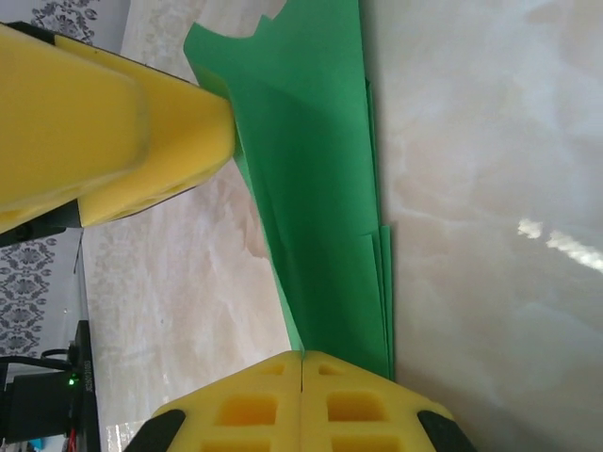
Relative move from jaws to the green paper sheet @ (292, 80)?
3 mm to the left, 64 mm up and 59 mm forward from the fingertips.
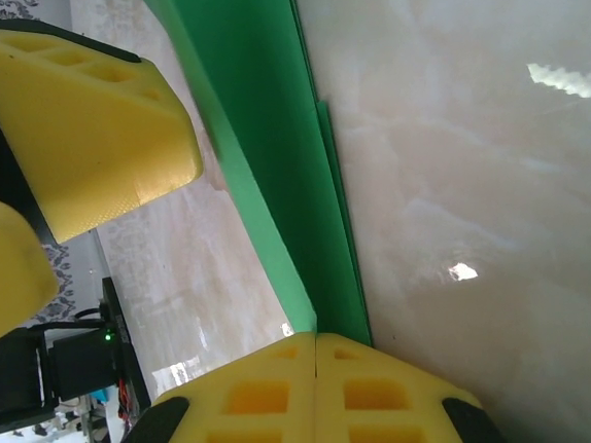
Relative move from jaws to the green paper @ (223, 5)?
23 mm to the left, 73 mm up and 43 mm forward from the fingertips.
